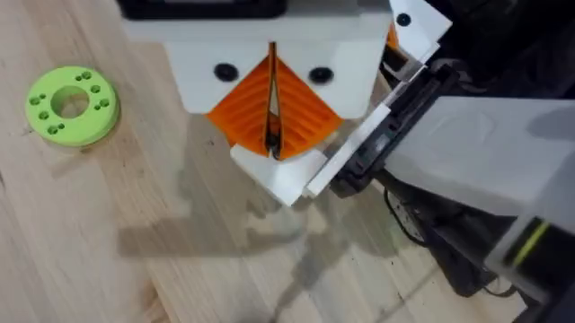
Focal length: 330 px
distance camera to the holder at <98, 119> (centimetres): 34.1
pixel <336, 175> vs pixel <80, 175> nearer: pixel <336, 175>
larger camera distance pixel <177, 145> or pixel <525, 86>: pixel <525, 86>
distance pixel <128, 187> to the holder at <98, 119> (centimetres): 7.7
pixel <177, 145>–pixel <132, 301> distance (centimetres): 16.5
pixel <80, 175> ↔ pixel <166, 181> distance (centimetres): 8.8
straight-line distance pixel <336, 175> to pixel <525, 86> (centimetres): 110.0
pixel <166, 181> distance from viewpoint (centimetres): 35.6
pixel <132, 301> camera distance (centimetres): 32.8
